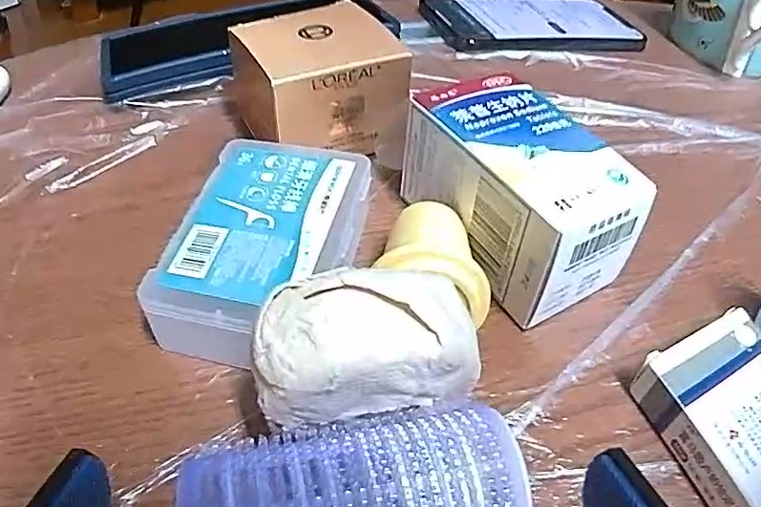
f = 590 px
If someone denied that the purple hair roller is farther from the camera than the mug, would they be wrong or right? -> Right.
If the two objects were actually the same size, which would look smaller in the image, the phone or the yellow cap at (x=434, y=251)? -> The phone.
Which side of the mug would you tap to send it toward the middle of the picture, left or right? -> Right.
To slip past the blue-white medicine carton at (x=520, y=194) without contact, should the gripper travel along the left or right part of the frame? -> Left.
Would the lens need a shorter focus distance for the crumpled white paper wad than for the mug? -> Yes.
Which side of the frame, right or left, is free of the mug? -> Left.
